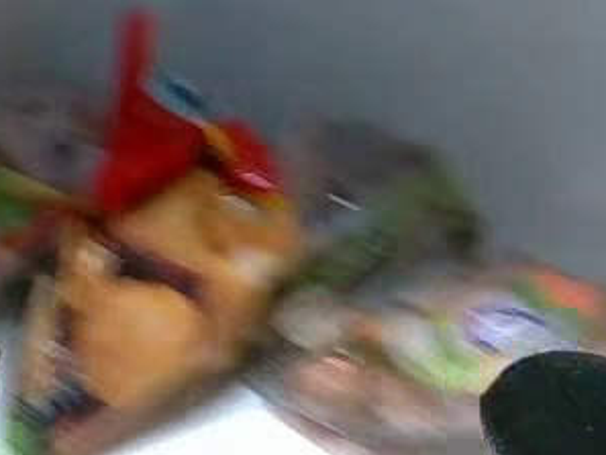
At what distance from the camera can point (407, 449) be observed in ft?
0.732

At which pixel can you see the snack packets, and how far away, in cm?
(147, 278), 19.6 cm

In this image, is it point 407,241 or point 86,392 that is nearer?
point 86,392

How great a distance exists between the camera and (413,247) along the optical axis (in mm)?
244

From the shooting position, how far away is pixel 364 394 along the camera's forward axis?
21.0 cm

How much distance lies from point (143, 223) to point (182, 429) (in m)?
0.055

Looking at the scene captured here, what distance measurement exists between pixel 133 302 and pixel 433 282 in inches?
3.31

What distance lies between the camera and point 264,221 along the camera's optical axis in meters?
0.217

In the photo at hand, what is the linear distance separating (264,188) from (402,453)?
3.18 inches

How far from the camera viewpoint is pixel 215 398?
0.225m

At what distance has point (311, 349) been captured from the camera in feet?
0.722

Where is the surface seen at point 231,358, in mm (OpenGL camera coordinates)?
(-19, -35, -217)

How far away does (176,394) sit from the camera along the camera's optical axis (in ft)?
0.686

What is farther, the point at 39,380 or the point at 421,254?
the point at 421,254

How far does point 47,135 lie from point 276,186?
7.2 centimetres

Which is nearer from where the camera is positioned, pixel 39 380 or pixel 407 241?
pixel 39 380

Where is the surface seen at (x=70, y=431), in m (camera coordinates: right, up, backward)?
(-0.055, -0.048, -0.187)

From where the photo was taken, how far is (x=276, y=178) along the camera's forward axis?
0.222 m
